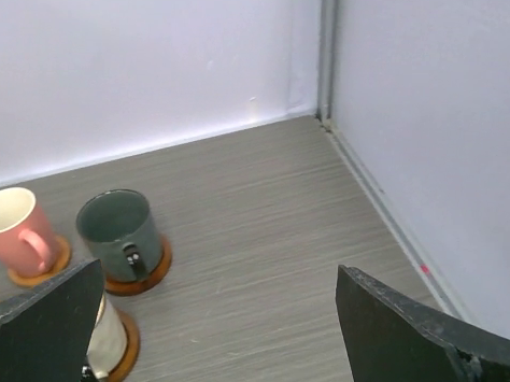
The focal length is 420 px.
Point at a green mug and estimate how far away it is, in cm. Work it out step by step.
Location: (116, 227)
Opposite edges: (105, 193), (134, 281)
Size in pixels = √((134 - 105)² + (281 - 193)²) = 93 px
Physical size ≈ 11.5 cm
Distance from the camera = focal length × physical size / size in pixels = 420 × 11.5 / 93 = 51.9 cm
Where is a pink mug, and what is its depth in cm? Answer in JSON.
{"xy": [32, 243], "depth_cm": 48.9}
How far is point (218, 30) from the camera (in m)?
0.66
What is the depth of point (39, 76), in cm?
64.6
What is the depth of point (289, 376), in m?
0.44
